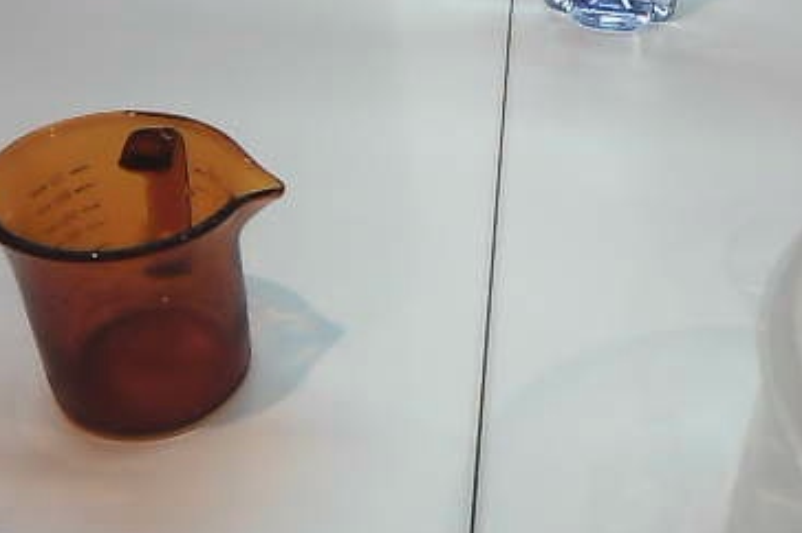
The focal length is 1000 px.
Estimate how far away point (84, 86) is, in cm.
37.6
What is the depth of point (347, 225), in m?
0.324
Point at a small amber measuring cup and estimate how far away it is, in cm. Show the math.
Location: (115, 210)
Opposite edges: (75, 118), (226, 394)
Apparent span = sqrt((226 - 75)^2 + (394 - 118)^2) = 315 px
Real span ≈ 7.7 cm
Depth = focal length * real span / apparent span = 1000 * 7.7 / 315 = 24.4 cm
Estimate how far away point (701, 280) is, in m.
0.316
